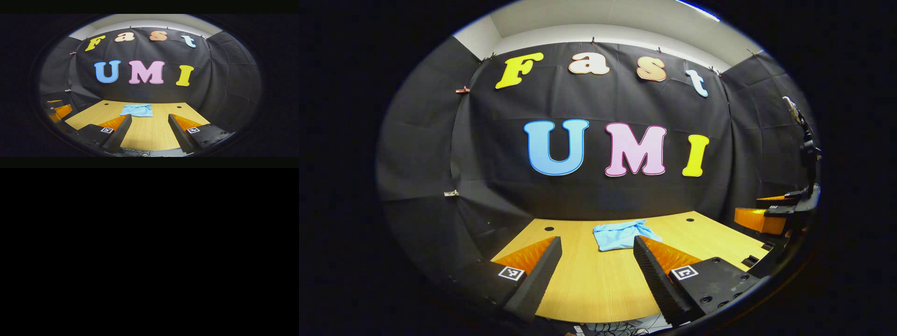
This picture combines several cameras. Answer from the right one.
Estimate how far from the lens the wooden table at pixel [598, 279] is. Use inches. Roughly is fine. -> 14 inches.
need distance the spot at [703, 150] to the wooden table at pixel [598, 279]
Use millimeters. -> 980 millimeters.
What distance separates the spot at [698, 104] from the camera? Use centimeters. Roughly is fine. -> 77 centimeters.
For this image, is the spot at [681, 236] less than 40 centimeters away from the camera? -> No.
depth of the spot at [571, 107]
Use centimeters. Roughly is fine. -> 72 centimeters.
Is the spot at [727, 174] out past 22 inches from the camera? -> Yes.
